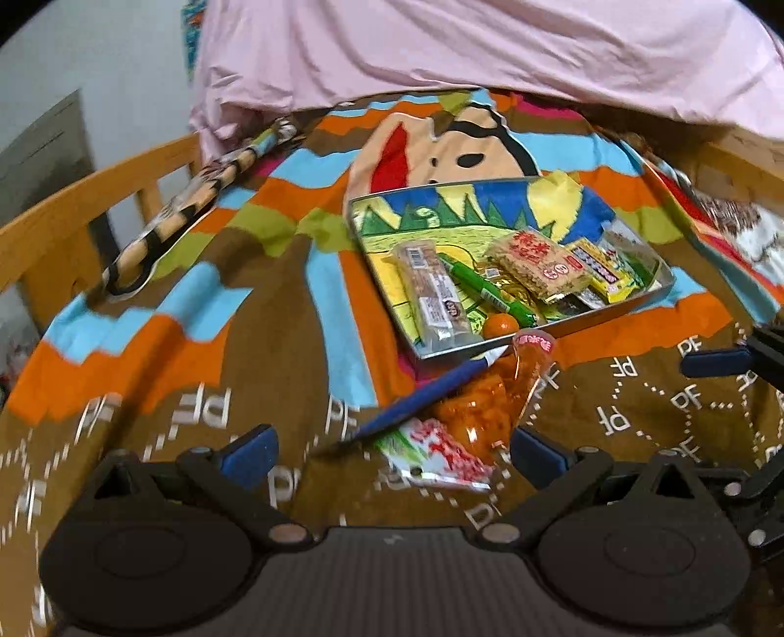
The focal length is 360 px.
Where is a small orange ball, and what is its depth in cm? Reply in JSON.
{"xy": [500, 326], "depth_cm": 30.4}
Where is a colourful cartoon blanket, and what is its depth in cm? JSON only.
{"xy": [275, 206], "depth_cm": 39.5}
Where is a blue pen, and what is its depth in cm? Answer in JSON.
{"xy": [422, 400], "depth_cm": 22.7}
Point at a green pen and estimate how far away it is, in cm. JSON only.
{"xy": [490, 292], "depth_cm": 33.4}
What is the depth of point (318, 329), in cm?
27.0
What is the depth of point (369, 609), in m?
0.04
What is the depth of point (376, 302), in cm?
34.2
